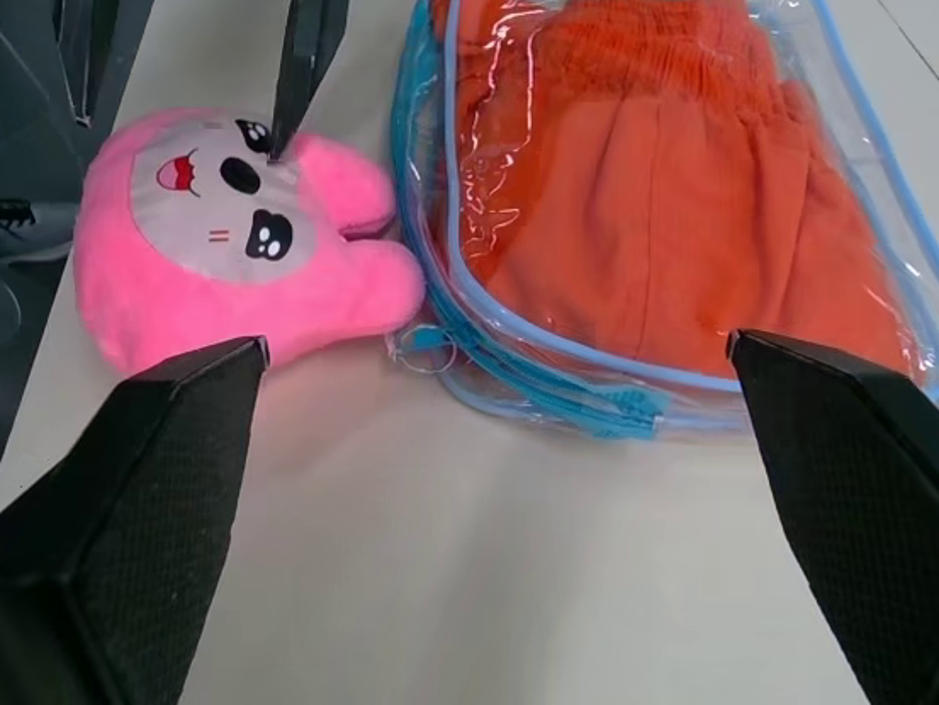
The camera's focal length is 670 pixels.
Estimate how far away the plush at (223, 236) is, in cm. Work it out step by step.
Physical span ≈ 9.0 cm
Edges: (74, 247), (382, 226)
Apparent span = √((382 - 74)² + (247 - 226)²) = 309 px
Depth = focal length × physical span / apparent span = 670 × 9.0 / 309 = 19.5 cm
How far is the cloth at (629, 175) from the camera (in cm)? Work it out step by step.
Physical span ≈ 14.7 cm
Edges: (459, 163), (852, 192)
Apparent span = √((852 - 459)² + (192 - 163)²) = 394 px
Depth = focal length × physical span / apparent span = 670 × 14.7 / 394 = 25.0 cm
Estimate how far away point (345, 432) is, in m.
0.21
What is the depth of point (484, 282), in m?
0.21
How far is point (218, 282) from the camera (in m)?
0.18
